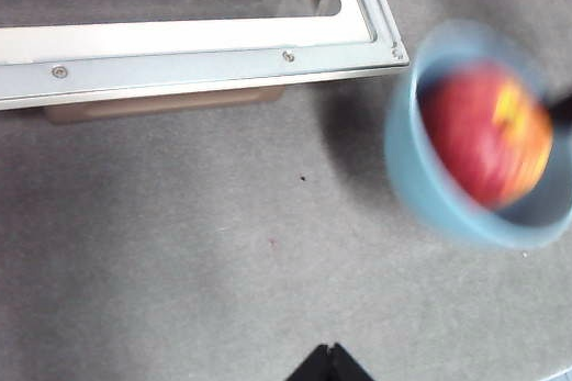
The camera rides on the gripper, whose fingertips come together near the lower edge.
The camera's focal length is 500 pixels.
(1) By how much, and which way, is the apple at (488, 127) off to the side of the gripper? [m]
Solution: 0.088 to the right
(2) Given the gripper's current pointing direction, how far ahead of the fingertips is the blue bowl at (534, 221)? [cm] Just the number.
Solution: 18.7
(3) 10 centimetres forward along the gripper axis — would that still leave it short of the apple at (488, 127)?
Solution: Yes.
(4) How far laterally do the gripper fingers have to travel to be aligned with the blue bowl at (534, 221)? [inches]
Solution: 4.9 to the right
